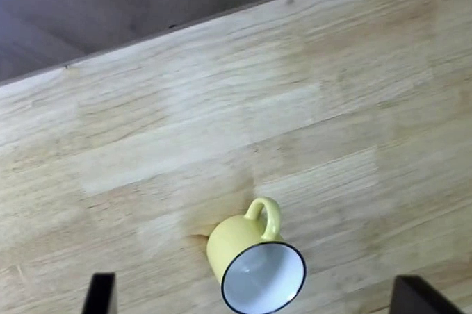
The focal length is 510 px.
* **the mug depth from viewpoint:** 24.5 inches.
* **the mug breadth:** 3.5 inches.
